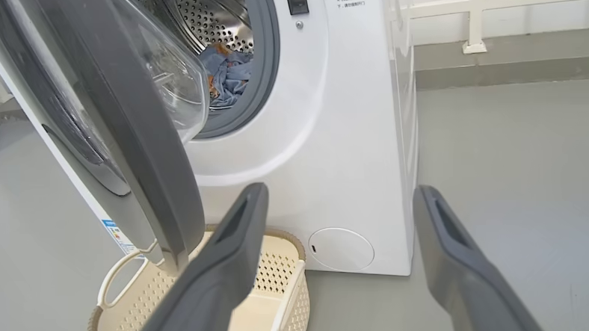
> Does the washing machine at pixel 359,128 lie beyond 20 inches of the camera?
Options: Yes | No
No
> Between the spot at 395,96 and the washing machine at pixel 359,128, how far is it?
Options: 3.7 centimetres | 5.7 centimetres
5.7 centimetres
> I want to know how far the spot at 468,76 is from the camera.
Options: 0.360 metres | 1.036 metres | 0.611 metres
1.036 metres
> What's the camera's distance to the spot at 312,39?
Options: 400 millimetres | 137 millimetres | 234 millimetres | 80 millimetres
400 millimetres
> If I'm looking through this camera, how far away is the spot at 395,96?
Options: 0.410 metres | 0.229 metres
0.410 metres
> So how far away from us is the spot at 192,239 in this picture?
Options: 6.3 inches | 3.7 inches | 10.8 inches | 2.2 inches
10.8 inches
